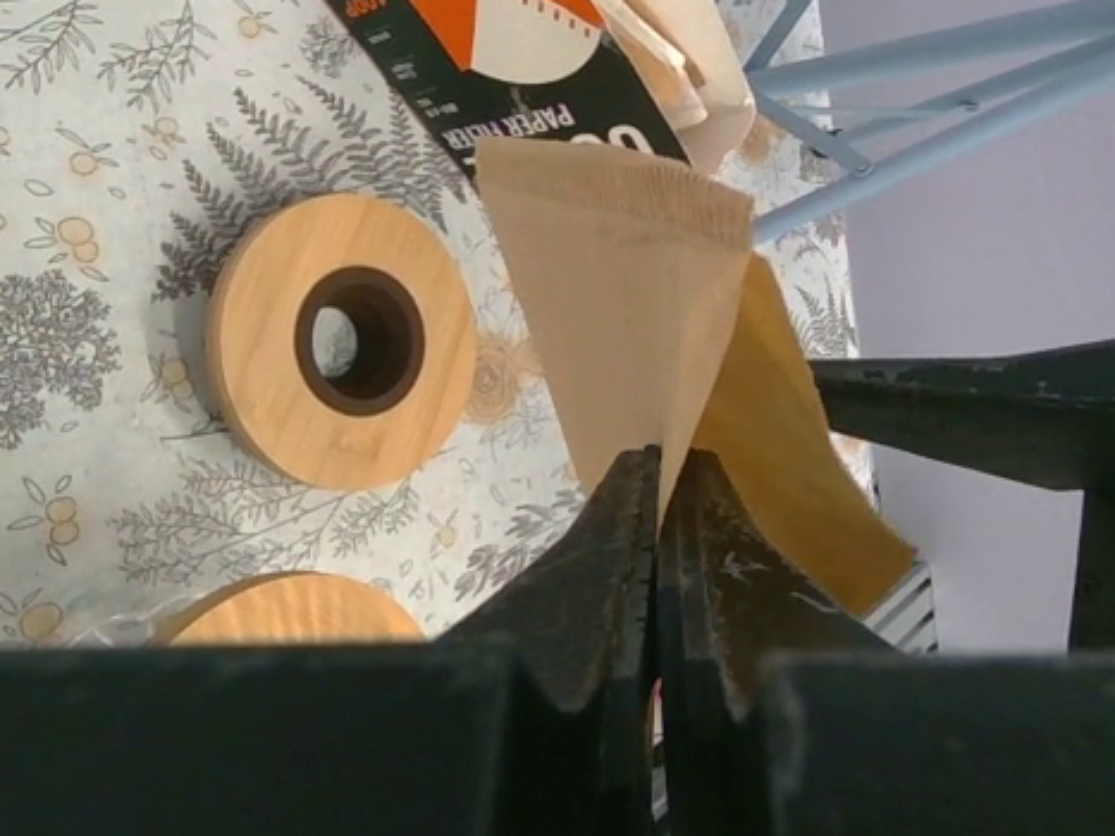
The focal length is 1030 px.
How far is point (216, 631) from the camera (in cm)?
29.4
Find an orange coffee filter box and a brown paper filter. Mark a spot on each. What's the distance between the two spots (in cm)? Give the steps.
Orange coffee filter box: pixel (524, 5), depth ≈ 39.3 cm
Brown paper filter: pixel (636, 273), depth ≈ 14.7 cm
Offset across the image ≈ 13.0 cm
Depth offset = 39.3 − 14.7 = 24.6 cm
Total distance = √(offset across the image² + depth offset²) = √(13.0² + 24.6²) = 27.8 cm
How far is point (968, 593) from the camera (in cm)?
87.7
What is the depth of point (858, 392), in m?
0.159
